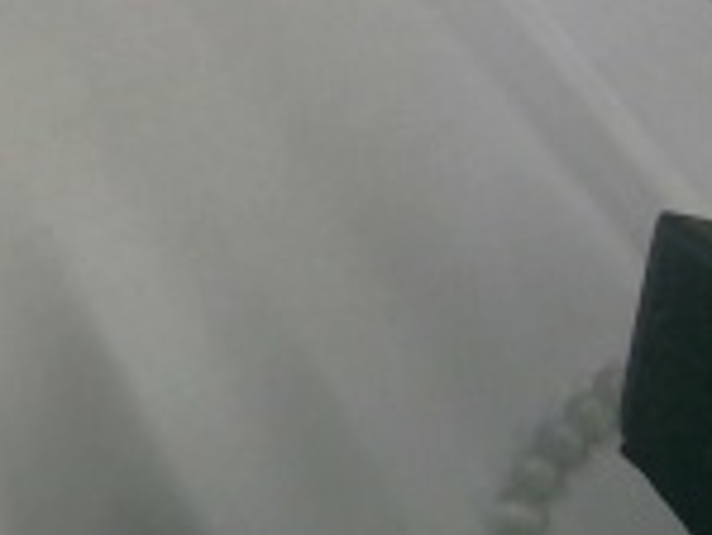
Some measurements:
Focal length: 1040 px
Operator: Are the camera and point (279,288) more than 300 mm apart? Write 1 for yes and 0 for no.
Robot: 0
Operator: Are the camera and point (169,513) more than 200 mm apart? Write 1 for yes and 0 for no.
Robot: 0
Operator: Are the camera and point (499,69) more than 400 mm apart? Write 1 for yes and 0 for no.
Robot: 0
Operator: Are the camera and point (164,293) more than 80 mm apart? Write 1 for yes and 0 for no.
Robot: 1
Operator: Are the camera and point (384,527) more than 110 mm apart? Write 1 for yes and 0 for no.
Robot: 1
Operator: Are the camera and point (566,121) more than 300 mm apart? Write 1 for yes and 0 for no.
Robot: 0
